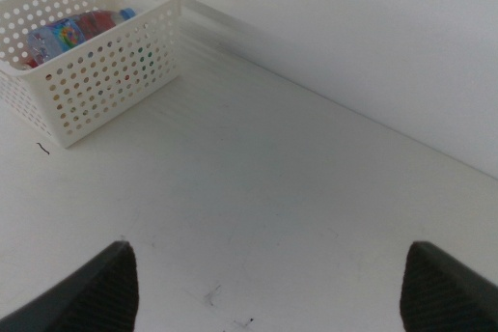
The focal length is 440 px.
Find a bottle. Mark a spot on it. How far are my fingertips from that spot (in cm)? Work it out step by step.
Where the fingertips would meet: pixel (271, 274), depth ≈ 11.9 cm
Bottle: pixel (52, 39), depth ≈ 64.1 cm
Ahead = object depth − fingertip depth = 64.1 − 11.9 = 52.2 cm
Right of the fingertips ≈ -29.0 cm
Down from the fingertips ≈ -20.6 cm
Straight-line distance = √(ahead² + right² + down²) = √(52.2² + (-29.0)² + (-20.6)²) = 63.2 cm
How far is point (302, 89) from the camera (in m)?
0.739
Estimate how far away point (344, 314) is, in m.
0.476
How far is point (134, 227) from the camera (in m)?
0.545
